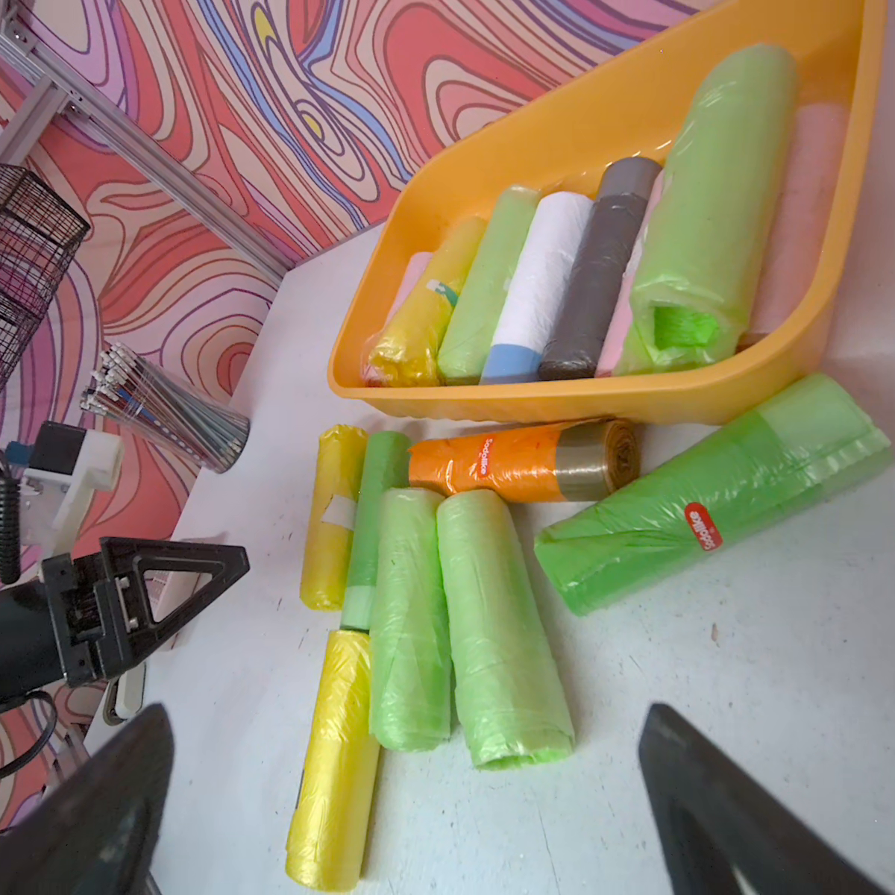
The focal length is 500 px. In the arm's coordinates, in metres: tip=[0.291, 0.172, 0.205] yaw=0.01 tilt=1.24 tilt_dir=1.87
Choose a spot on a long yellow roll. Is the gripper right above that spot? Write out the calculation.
Long yellow roll: at (341, 756)
Spot straight below the gripper: (702, 814)
Gap right in the image ~ -0.191 m
Gap up in the image ~ 0.033 m
Image right, in the arm's axes = (cos(yaw), sin(yaw)) = (cos(0.01), sin(0.01)) = (1.000, 0.010)
Image up, in the arm's axes = (-sin(yaw), cos(yaw)) = (-0.010, 1.000)
Move = gap right * image right + gap up * image up = -0.191 * (1.000, 0.010) + 0.033 * (-0.010, 1.000) = (-0.191, 0.031) m
Goal = tip + move = (0.291, 0.172) + (-0.191, 0.031) = (0.100, 0.203) m
Distance to move = sqrt((-0.191)**2 + 0.031**2) = 0.193 m
Lined up (within 0.02 m)? 0.193 >= 0.02, so no
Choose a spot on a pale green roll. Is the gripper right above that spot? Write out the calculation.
Pale green roll: at (694, 287)
Spot straight below the gripper: (702, 814)
Gap right in the image ~ 0.079 m
Gap up in the image ~ 0.164 m
Image right, in the arm's axes = (cos(yaw), sin(yaw)) = (cos(0.01), sin(0.01)) = (1.000, 0.010)
Image up, in the arm's axes = (-sin(yaw), cos(yaw)) = (-0.010, 1.000)
Move = gap right * image right + gap up * image up = 0.079 * (1.000, 0.010) + 0.164 * (-0.010, 1.000) = (0.077, 0.165) m
Goal = tip + move = (0.291, 0.172) + (0.077, 0.165) = (0.368, 0.337) m
Distance to move = sqrt(0.077**2 + 0.165**2) = 0.182 m
Lined up (within 0.02 m)? 0.182 >= 0.02, so no
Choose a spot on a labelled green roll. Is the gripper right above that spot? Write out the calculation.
Labelled green roll: at (804, 445)
Spot straight below the gripper: (702, 814)
Gap right in the image ~ 0.090 m
Gap up in the image ~ 0.112 m
Image right, in the arm's axes = (cos(yaw), sin(yaw)) = (cos(0.01), sin(0.01)) = (1.000, 0.010)
Image up, in the arm's axes = (-sin(yaw), cos(yaw)) = (-0.010, 1.000)
Move = gap right * image right + gap up * image up = 0.090 * (1.000, 0.010) + 0.112 * (-0.010, 1.000) = (0.089, 0.113) m
Goal = tip + move = (0.291, 0.172) + (0.089, 0.113) = (0.380, 0.285) m
Distance to move = sqrt(0.089**2 + 0.113**2) = 0.144 m
Lined up (within 0.02 m)? 0.144 >= 0.02, so no
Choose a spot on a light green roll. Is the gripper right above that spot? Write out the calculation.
Light green roll: at (411, 613)
Spot straight below the gripper: (702, 814)
Gap right in the image ~ -0.122 m
Gap up in the image ~ 0.096 m
Image right, in the arm's axes = (cos(yaw), sin(yaw)) = (cos(0.01), sin(0.01)) = (1.000, 0.010)
Image up, in the arm's axes = (-sin(yaw), cos(yaw)) = (-0.010, 1.000)
Move = gap right * image right + gap up * image up = -0.122 * (1.000, 0.010) + 0.096 * (-0.010, 1.000) = (-0.123, 0.095) m
Goal = tip + move = (0.291, 0.172) + (-0.123, 0.095) = (0.168, 0.267) m
Distance to move = sqrt((-0.123)**2 + 0.095**2) = 0.155 m
Lined up (within 0.02 m)? 0.155 >= 0.02, so no
